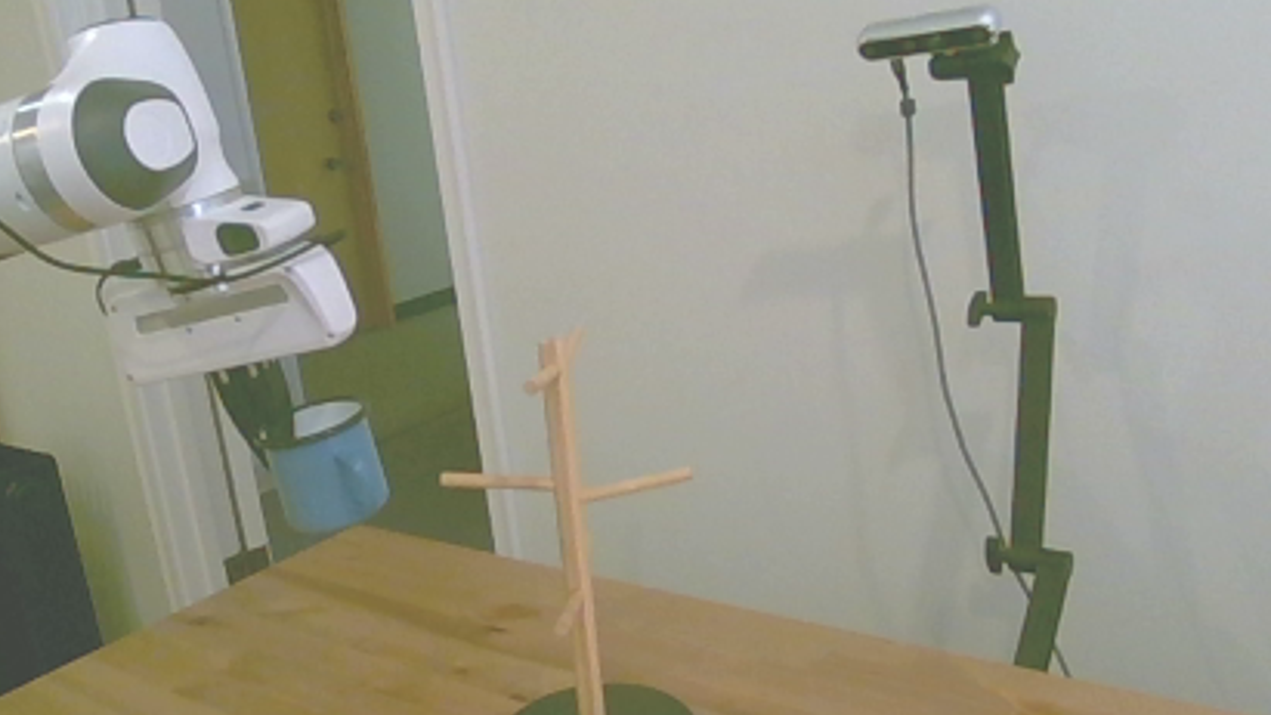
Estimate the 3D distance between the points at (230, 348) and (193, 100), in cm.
17.9
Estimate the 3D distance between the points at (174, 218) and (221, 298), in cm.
7.1
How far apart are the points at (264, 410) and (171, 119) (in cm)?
23.2
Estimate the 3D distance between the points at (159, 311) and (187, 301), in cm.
2.8
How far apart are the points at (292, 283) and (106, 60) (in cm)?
18.9
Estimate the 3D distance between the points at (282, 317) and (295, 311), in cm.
1.2
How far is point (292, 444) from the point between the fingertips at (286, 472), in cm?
2.5
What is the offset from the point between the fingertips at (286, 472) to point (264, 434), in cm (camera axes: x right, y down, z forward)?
-1.3, -3.0, -1.5
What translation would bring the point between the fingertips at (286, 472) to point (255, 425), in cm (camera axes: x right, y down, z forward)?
-1.9, -3.7, -2.1
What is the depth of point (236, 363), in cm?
92.2
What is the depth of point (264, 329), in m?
0.889
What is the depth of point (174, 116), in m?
0.804
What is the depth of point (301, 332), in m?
0.879
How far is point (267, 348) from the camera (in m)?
0.894
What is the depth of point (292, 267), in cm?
85.4
